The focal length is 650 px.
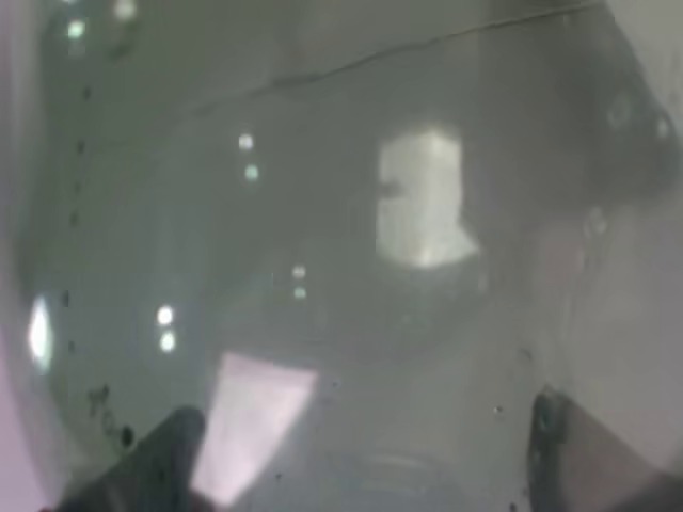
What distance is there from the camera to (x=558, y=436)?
0.339 ft

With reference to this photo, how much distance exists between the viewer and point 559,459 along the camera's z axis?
3.92 inches

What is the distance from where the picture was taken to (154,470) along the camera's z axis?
9.4cm
